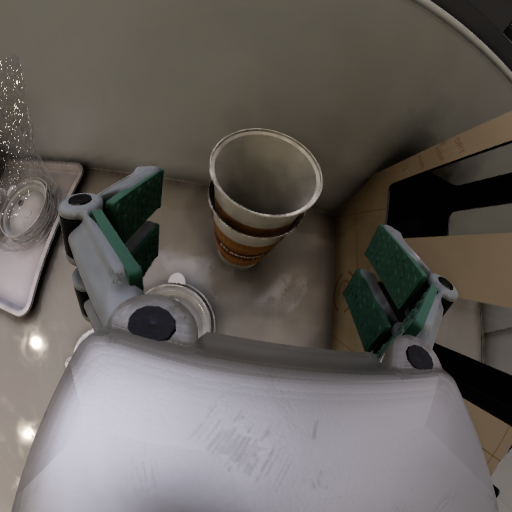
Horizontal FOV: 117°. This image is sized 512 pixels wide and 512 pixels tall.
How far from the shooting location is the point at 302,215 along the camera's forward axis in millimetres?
214

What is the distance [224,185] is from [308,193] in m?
0.081

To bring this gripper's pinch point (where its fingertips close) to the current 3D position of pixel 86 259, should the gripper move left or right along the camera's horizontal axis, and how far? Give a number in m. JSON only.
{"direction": "left", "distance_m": 0.048}

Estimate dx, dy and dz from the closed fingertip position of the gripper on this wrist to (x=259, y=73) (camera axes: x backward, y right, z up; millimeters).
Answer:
(-53, -2, 153)

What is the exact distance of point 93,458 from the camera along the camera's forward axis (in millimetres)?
17

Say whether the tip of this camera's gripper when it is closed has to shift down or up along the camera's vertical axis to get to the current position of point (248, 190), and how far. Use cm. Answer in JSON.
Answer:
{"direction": "up", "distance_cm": 6.1}

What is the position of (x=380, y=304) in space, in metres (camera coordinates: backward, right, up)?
(-0.112, 0.062, -0.024)

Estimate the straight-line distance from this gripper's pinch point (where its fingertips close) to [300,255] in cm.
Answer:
22.0

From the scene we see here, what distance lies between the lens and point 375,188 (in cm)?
26.4

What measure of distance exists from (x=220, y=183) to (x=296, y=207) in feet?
0.235

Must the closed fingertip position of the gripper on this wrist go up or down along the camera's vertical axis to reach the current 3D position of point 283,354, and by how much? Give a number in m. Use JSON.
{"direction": "down", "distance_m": 0.028}

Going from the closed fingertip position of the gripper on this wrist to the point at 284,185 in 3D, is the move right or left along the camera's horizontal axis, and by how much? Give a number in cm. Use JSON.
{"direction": "right", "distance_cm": 2.3}

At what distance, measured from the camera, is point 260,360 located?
0.038m

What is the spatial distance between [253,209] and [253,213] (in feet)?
0.431

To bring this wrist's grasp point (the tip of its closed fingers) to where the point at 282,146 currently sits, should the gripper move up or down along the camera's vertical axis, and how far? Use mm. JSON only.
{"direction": "up", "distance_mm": 86}

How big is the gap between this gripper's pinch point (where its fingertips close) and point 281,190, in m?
0.129

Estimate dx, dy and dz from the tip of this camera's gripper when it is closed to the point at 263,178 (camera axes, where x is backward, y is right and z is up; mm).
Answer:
(-115, 2, 69)

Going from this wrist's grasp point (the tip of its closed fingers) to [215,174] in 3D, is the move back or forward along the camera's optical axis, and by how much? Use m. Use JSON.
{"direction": "forward", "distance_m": 0.058}

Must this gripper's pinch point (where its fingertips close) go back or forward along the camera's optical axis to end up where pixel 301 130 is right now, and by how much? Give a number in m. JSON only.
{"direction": "forward", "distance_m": 0.111}

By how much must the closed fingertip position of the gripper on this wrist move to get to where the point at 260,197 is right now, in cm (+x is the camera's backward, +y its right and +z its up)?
(-14.0, 0.0, 5.5)
